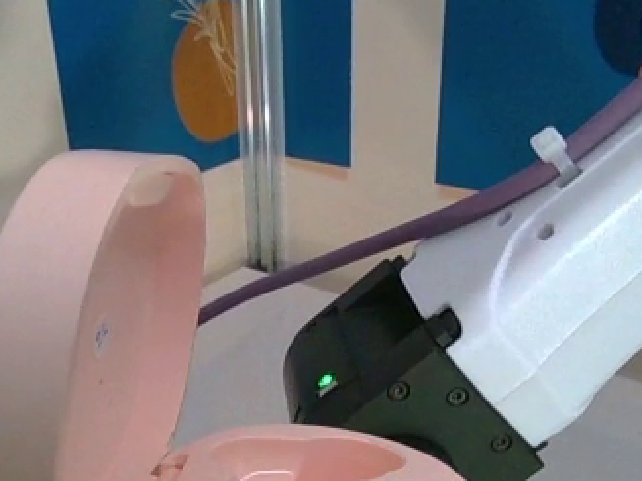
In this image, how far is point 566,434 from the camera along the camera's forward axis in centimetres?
63.3

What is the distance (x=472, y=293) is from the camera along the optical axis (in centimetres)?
22.2

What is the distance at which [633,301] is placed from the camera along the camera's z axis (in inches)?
8.56

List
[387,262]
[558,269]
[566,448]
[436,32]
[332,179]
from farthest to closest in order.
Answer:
[332,179]
[436,32]
[566,448]
[387,262]
[558,269]

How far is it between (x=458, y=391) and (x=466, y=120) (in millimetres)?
636

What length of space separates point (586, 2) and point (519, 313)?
0.587 meters

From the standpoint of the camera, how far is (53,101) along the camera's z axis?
72.8 centimetres

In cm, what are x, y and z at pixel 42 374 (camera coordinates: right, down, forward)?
(-2.0, 1.0, 5.4)

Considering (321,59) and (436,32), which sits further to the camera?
(321,59)

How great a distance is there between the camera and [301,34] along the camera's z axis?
2.974ft

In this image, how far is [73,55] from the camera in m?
0.737

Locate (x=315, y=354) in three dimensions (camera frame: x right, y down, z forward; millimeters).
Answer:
(-2, 38, 258)

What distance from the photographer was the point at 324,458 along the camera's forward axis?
99 millimetres

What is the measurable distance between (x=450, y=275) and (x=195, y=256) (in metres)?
0.147

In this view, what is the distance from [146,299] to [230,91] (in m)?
0.863

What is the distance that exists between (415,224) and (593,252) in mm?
72

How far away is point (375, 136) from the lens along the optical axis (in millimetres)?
890

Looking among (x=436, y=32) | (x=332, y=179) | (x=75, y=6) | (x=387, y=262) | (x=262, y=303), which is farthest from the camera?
(x=332, y=179)

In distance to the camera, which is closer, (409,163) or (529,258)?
(529,258)

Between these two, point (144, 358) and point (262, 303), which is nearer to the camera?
point (144, 358)

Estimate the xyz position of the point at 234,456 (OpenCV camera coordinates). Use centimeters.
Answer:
(-1.1, 2.7, 9.6)

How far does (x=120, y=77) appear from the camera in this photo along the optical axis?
0.789m
